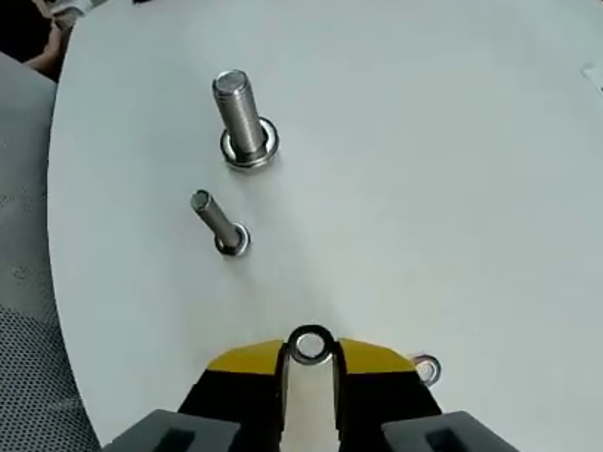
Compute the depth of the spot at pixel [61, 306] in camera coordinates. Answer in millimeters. 171 millimeters
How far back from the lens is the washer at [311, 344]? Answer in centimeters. 12.4 centimeters
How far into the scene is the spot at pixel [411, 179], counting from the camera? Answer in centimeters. 19.0 centimeters
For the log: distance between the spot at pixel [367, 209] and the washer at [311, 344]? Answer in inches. 3.6 inches
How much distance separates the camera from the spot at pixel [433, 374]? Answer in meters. 0.149 meters
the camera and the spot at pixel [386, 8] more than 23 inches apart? nope
